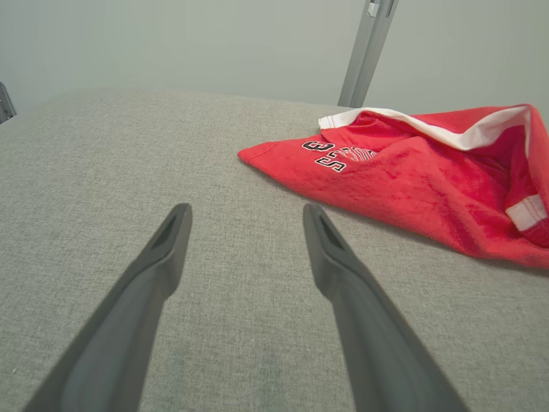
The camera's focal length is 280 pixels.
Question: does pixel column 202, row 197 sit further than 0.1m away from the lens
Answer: yes

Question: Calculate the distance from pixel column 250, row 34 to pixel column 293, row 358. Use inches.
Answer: approximately 27.2in

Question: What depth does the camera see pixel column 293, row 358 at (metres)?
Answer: approximately 0.158m

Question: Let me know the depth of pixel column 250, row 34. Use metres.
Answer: approximately 0.641m

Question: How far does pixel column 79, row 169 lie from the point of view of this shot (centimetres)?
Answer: approximately 23.5cm

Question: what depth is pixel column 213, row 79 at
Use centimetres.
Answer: approximately 70.7cm

